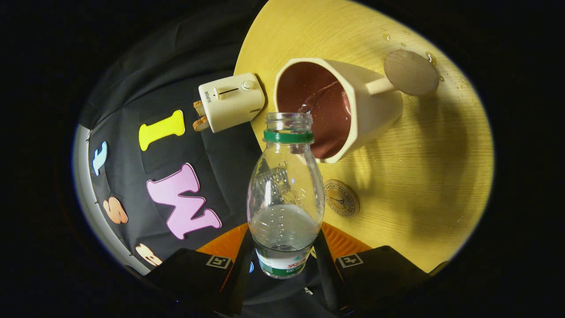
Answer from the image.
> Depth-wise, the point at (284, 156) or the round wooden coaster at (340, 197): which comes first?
point at (284, 156)
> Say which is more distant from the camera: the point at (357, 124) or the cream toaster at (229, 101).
cream toaster at (229, 101)
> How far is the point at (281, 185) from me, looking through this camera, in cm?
8.9
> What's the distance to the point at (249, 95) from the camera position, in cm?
33.4
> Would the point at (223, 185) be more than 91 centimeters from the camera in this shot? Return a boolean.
false
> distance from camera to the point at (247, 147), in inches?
25.9
